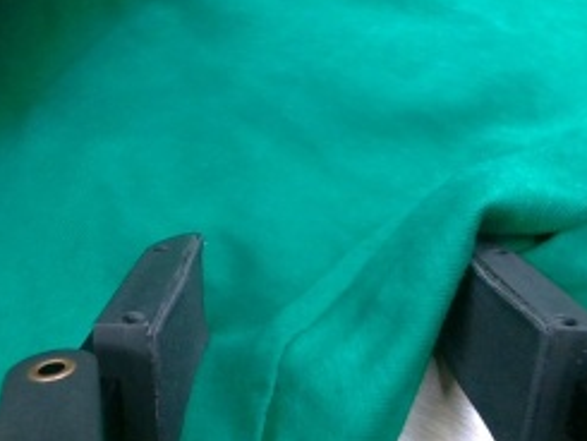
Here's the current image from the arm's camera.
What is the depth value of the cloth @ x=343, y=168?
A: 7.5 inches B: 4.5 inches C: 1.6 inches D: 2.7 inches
B
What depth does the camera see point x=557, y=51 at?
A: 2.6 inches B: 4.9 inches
B
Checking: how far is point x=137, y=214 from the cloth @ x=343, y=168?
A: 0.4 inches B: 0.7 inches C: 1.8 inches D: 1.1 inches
C
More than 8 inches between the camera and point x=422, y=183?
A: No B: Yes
A
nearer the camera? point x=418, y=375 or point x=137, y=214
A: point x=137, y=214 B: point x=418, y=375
B
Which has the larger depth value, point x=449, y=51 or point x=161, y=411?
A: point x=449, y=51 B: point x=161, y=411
A
